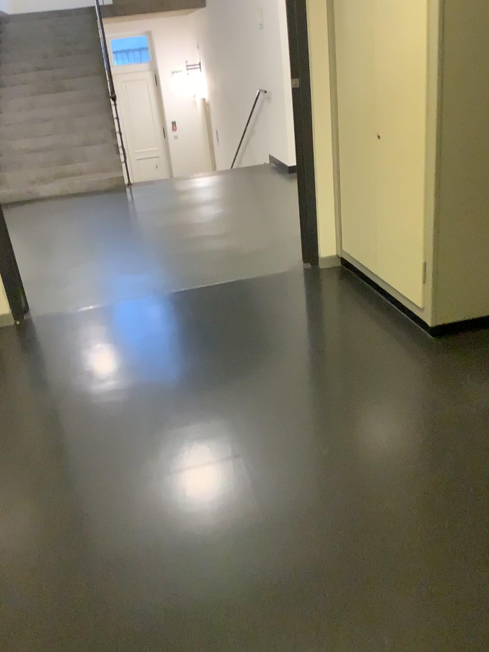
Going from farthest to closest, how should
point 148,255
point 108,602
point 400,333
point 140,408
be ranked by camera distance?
point 148,255 → point 400,333 → point 140,408 → point 108,602

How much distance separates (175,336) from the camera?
3.45 metres

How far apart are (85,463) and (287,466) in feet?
2.66

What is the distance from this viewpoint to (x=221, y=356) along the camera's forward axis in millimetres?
3173

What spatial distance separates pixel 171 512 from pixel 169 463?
280mm

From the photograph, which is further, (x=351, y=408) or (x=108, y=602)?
(x=351, y=408)

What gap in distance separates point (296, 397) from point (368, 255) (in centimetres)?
127

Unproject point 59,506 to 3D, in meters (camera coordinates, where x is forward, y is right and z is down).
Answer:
(2.24, -0.67, 0.65)

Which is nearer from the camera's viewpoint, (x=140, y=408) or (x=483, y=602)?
(x=483, y=602)

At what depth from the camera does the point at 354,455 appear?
7.64 feet

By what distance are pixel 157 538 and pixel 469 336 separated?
186 cm

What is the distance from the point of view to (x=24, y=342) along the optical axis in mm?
3598

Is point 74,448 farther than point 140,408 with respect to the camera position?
No

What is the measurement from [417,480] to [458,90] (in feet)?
5.26

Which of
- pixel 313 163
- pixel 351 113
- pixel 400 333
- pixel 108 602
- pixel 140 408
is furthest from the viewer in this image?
pixel 313 163

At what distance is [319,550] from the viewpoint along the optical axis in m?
1.92

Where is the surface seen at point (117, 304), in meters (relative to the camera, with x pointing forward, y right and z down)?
(3.98, -0.83, -0.14)

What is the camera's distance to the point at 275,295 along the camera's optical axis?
385cm

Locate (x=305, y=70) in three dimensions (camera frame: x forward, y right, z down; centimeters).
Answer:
(371, 37, -157)

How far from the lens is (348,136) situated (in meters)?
3.56

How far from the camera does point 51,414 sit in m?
2.84

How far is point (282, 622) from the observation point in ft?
5.59

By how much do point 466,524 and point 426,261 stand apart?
1.30m
